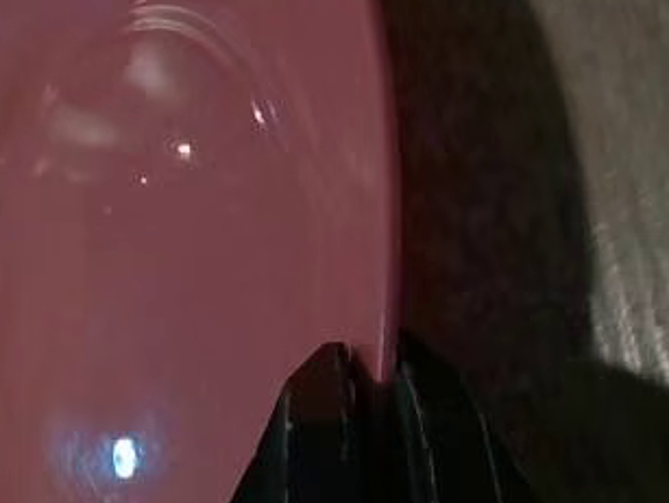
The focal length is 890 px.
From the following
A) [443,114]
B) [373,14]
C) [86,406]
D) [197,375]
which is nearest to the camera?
[373,14]

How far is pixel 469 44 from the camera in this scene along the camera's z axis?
0.412 ft

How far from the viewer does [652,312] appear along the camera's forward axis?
0.338 feet

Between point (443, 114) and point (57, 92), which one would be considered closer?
point (443, 114)

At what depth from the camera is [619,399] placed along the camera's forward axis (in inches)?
4.12

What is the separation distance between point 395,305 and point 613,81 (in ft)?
0.127

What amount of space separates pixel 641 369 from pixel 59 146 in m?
0.144

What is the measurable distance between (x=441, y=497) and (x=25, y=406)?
158mm

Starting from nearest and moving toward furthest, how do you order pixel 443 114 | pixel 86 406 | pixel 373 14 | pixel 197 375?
1. pixel 373 14
2. pixel 443 114
3. pixel 197 375
4. pixel 86 406

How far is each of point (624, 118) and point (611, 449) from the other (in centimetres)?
3.8

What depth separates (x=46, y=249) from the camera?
208mm

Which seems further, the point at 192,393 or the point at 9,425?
the point at 9,425

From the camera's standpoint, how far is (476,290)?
120 millimetres

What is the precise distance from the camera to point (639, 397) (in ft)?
0.339

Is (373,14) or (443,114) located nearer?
(373,14)

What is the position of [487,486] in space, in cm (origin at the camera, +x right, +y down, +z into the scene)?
(1.3, 2.0, 7.8)

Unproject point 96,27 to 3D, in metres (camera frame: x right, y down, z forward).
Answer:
(-0.049, -0.047, 0.188)

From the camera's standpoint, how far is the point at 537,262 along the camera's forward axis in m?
0.114

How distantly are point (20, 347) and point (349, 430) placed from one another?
0.153 meters

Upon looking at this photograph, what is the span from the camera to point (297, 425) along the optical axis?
85 mm

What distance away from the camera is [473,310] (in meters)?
0.120

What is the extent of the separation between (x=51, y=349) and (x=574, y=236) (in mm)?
133

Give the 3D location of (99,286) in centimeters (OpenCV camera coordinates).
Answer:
(-4.8, 0.7, 18.5)
